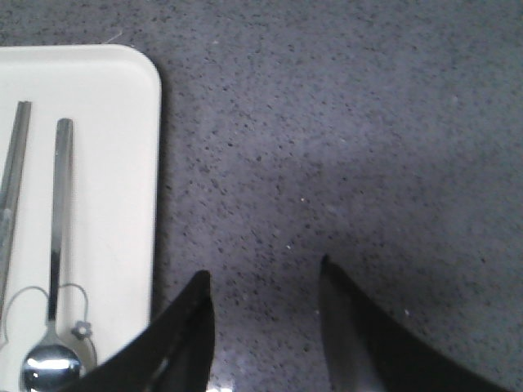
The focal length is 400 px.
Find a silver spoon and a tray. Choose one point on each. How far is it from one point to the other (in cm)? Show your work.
Silver spoon: pixel (51, 365), depth ≈ 22.6 cm
Tray: pixel (102, 86), depth ≈ 27.7 cm
Offset across the image ≈ 16.8 cm
Depth offset = 27.7 − 22.6 = 5.1 cm
Straight-line distance = √(offset across the image² + depth offset²) = √(16.8² + 5.1²) = 17.6 cm
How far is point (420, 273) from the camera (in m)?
0.249
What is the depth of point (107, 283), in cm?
24.3
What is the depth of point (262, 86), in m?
0.283
